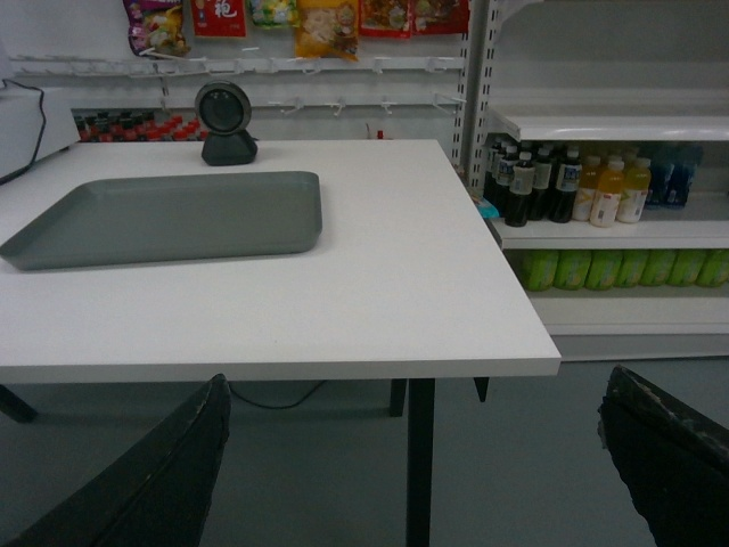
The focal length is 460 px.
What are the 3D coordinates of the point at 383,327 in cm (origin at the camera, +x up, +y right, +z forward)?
(-4.0, 1.2, 40.8)

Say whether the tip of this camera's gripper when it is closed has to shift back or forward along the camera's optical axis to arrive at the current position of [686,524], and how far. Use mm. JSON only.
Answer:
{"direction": "back", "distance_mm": 24}

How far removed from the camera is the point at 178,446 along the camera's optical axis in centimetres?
7.7

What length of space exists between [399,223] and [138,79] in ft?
3.873

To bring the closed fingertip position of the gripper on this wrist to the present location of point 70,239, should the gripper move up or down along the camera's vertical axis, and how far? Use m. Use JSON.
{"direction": "up", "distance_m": 0.075}

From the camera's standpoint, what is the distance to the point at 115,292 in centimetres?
45.6

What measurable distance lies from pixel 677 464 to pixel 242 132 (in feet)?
2.767

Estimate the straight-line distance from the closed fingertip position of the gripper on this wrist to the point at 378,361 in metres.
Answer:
0.274

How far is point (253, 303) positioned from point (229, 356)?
0.251 ft

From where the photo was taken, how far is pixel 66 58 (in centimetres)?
131.0

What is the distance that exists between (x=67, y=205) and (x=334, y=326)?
0.469m

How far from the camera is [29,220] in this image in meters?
0.612

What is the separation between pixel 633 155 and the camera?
1335 millimetres

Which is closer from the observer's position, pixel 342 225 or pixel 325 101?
pixel 342 225

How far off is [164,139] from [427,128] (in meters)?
0.787

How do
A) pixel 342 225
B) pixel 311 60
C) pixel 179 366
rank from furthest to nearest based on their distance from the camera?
pixel 311 60 → pixel 342 225 → pixel 179 366

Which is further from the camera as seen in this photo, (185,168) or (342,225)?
(185,168)

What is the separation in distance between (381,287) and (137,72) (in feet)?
4.180

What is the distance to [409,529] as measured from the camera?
759 millimetres

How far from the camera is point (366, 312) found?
0.427 m

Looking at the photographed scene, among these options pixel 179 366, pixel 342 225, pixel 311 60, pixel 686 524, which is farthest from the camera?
pixel 311 60

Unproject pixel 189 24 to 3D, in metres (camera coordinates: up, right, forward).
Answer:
(0.723, -0.502, 1.269)

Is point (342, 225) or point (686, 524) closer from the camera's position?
point (686, 524)

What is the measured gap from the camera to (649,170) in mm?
1305

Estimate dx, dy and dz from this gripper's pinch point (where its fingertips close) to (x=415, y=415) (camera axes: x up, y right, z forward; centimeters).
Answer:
(-17.4, 5.8, 57.4)

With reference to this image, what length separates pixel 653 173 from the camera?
1.429m

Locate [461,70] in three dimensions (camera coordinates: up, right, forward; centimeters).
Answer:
(64.9, 28.1, 138.4)
